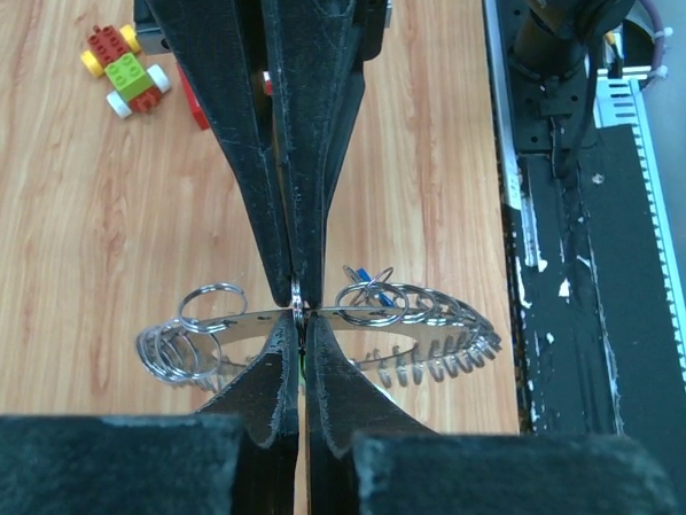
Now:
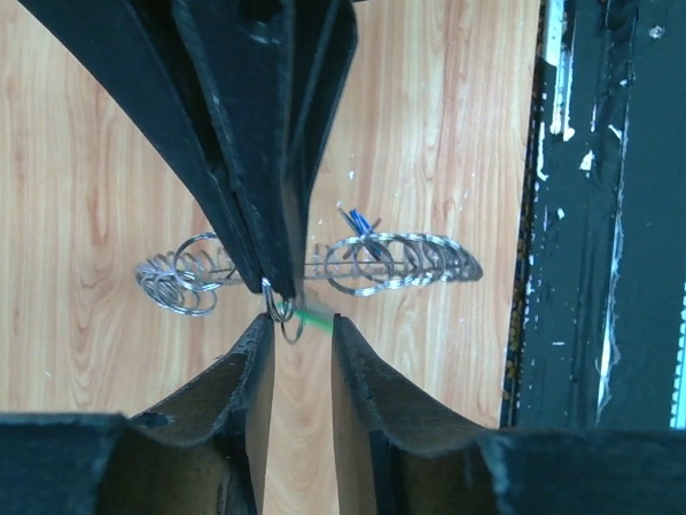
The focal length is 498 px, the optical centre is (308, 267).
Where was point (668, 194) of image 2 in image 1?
[645, 313]
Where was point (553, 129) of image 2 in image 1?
[527, 261]
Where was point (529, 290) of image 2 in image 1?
[534, 417]
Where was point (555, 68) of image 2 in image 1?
[519, 211]
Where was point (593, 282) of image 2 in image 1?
[596, 404]
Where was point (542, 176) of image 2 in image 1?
[525, 304]
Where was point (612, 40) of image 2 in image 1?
[562, 187]
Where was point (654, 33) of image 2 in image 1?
[596, 180]
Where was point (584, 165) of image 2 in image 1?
[562, 292]
